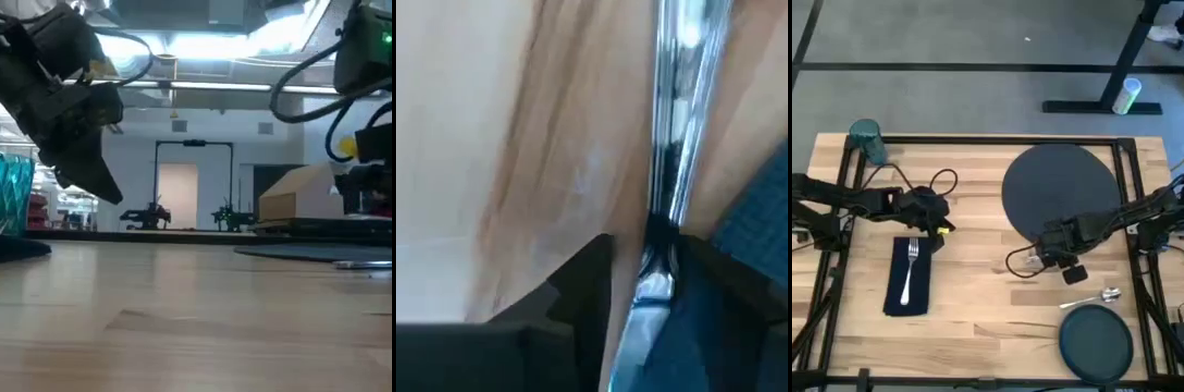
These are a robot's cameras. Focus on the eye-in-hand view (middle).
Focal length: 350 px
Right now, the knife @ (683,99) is 4.7 cm from the gripper tips.
